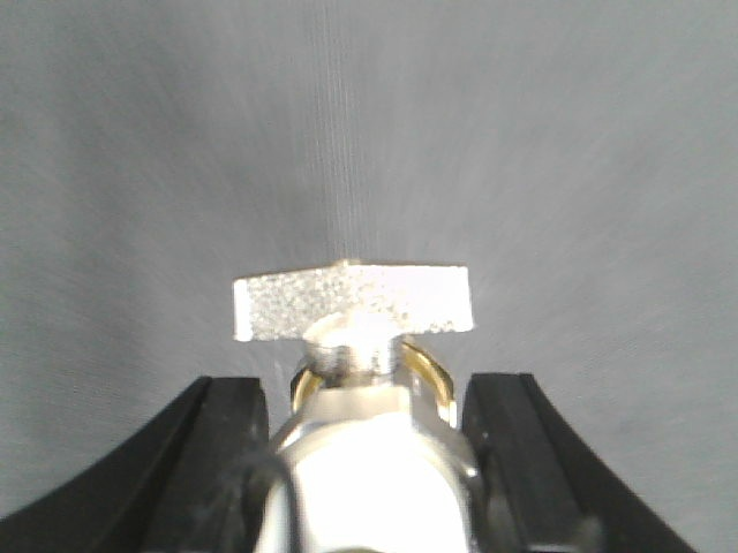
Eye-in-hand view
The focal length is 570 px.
Estimate the camera's range to pixel (635, 237). (Unit: centimeters)
27.0 cm
Report the point-to-point distance between pixel (98, 270) and pixel (527, 114). (Unit: centimeters)
20.9 cm
How far is pixel (635, 237) away from pixel (193, 165) in centimeters?
20.9 cm
is pixel (98, 270) more distant from the lens than pixel (80, 478)
(yes/no)
Yes
Depth-wise, pixel (212, 521) or pixel (132, 254): which comes first?
Pixel (212, 521)
Estimate the distance that separates pixel (132, 254) and pixel (80, 478). (Unit: centimeters)
18.9 cm
I'd like the distance from the camera to pixel (193, 165). (Unit: centimeters)
25.9 cm
